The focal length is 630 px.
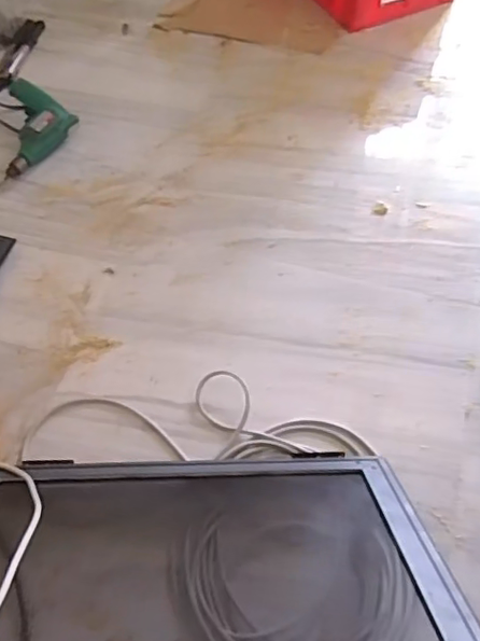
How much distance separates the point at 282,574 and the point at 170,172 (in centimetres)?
80.0

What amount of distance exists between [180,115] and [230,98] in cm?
12.5

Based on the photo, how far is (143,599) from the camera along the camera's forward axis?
78.0cm

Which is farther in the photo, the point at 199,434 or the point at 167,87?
the point at 167,87

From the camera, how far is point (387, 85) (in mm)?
1437

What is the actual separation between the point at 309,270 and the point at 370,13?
32.36 inches

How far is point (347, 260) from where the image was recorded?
1.119 meters

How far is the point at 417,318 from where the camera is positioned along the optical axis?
1066 millimetres

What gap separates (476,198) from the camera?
1.197 meters

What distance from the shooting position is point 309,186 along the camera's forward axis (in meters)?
1.255

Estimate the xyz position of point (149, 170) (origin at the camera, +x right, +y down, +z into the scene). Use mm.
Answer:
(-186, -300, 1267)

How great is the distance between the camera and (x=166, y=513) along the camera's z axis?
2.727ft

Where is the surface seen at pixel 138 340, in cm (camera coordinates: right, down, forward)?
(-16.9, 3.5, 102.2)

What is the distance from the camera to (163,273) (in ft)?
3.624

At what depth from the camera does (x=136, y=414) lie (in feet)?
3.108

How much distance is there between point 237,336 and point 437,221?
454 mm

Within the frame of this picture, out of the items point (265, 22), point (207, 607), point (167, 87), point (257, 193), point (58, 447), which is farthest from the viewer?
point (265, 22)

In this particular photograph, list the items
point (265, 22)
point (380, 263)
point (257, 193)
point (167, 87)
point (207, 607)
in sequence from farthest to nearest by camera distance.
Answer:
point (265, 22)
point (167, 87)
point (257, 193)
point (380, 263)
point (207, 607)

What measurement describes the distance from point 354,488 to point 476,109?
1041 millimetres

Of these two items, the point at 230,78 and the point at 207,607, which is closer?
the point at 207,607

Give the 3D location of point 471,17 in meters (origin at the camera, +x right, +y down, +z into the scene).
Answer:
(0.606, -0.794, 1.730)

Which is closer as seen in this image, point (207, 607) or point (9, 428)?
point (207, 607)

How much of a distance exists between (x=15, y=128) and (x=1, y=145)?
0.190ft
